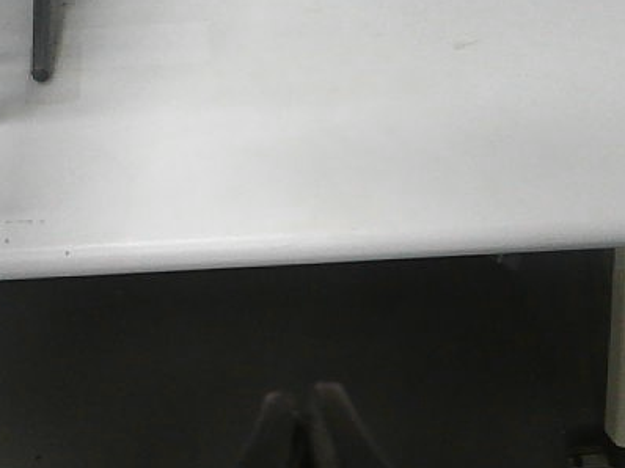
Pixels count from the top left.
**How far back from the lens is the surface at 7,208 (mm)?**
About 407 mm.

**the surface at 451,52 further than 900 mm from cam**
No.

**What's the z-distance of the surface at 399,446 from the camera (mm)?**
About 1093 mm.

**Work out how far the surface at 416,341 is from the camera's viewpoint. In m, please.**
About 1.158 m.

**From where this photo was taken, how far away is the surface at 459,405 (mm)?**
About 1116 mm.

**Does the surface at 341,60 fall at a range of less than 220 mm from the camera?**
No.

